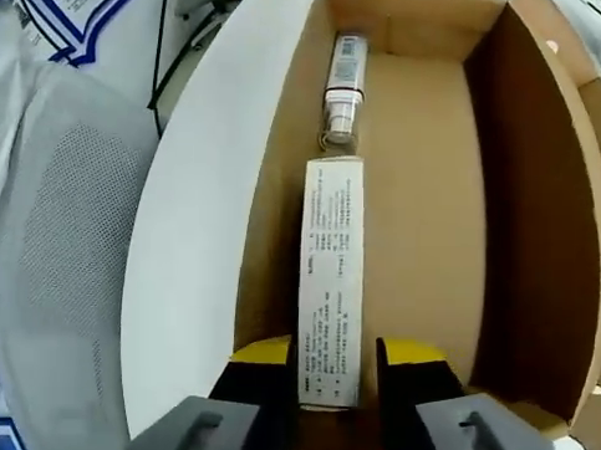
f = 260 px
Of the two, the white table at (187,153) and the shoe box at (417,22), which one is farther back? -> The white table.
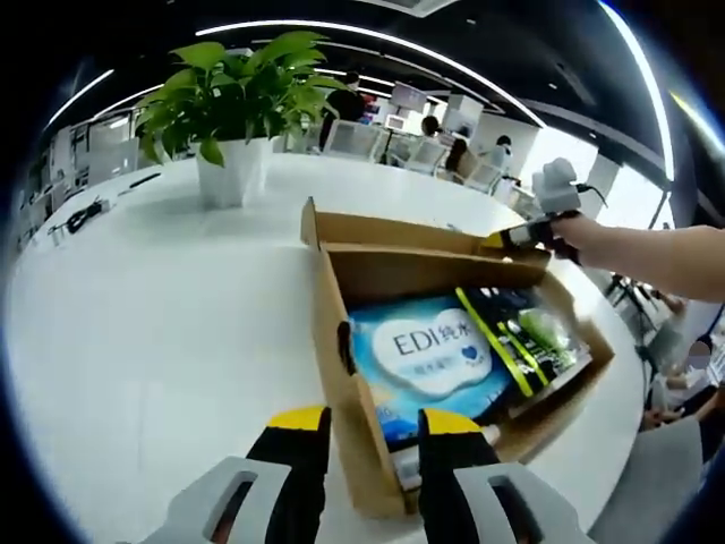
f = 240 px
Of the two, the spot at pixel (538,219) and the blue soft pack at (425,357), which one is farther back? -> The spot at pixel (538,219).
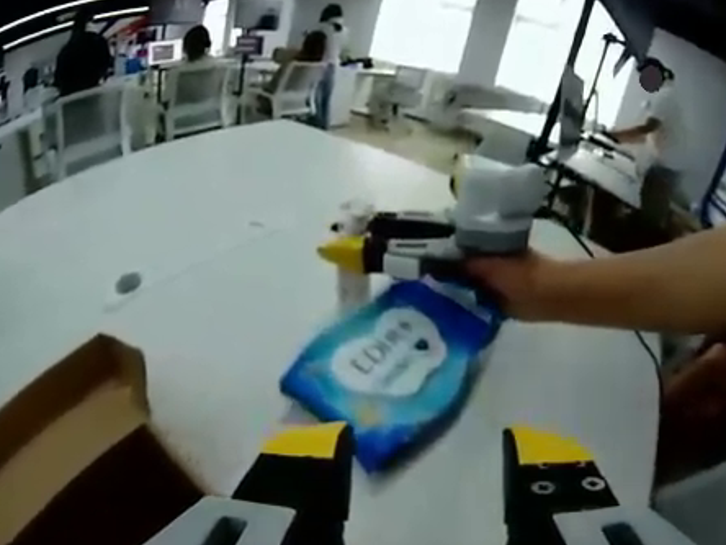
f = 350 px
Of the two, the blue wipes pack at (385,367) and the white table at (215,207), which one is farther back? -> The white table.
